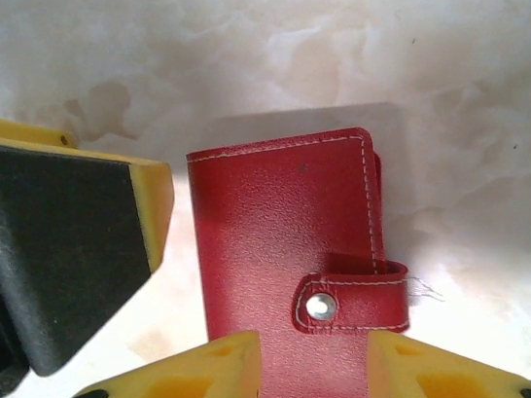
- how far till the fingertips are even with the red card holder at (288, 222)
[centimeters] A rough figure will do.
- Something like 5 centimeters.
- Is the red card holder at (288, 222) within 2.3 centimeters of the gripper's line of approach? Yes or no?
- Yes.
